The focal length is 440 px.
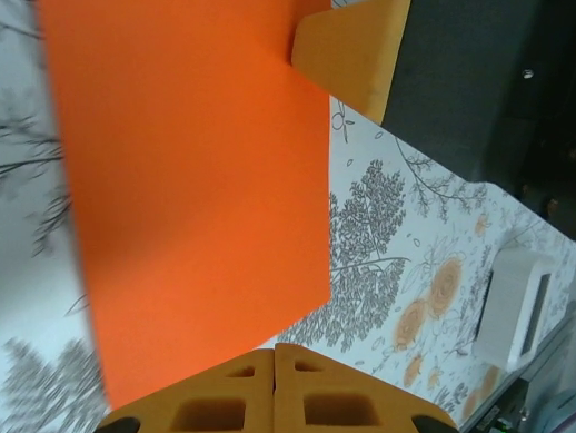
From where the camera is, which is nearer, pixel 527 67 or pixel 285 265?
pixel 527 67

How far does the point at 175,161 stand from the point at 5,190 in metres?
0.042

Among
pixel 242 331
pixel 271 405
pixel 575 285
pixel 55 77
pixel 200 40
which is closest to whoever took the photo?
pixel 271 405

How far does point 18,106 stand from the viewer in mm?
91

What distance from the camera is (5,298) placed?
98mm

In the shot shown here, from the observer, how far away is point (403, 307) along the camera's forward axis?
0.245 m

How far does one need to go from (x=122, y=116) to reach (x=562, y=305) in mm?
610

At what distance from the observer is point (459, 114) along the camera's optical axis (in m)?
0.121

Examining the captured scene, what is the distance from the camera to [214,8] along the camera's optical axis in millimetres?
117

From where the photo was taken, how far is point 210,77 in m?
0.122

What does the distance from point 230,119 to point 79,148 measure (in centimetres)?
4.6

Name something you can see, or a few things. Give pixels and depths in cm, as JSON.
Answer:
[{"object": "paper", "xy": [191, 149], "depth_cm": 12.3}, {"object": "small white gadget", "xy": [515, 305], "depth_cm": 32.3}]

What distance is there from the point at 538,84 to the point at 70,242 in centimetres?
13.0

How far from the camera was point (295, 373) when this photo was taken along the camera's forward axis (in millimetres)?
78

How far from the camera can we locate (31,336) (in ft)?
0.342

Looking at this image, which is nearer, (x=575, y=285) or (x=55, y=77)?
(x=55, y=77)

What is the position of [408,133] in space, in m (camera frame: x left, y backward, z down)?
(-0.034, -0.124, -0.024)

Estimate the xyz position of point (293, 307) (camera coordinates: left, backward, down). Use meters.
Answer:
(-0.002, -0.173, 0.036)
